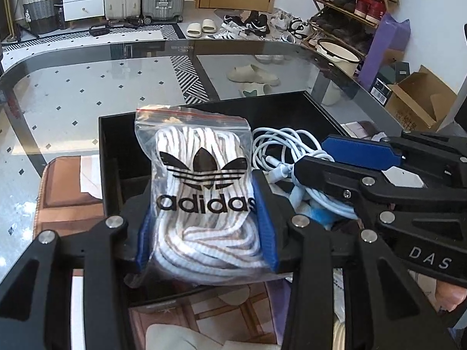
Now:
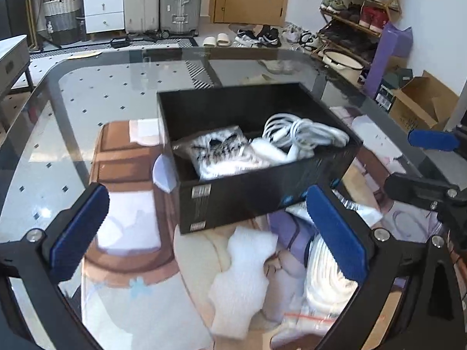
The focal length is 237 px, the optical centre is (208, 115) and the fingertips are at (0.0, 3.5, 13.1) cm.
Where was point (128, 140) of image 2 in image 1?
[78, 190]
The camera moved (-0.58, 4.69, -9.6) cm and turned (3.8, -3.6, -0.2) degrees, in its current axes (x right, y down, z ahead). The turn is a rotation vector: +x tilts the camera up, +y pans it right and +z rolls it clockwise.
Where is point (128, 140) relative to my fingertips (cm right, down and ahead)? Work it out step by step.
Same point in image 1: (78, 190)
Lens distortion: too large to triangulate
Depth: about 27.6 cm
Right of the camera: about -9.8 cm
Down from the camera: about 3.1 cm
From the fingertips = (right, down, depth) - fingertips = (-9.8, 3.1, 27.6) - (0.0, 3.5, 13.1) = (-9.8, -0.4, 14.5) cm
Between the fingers? no
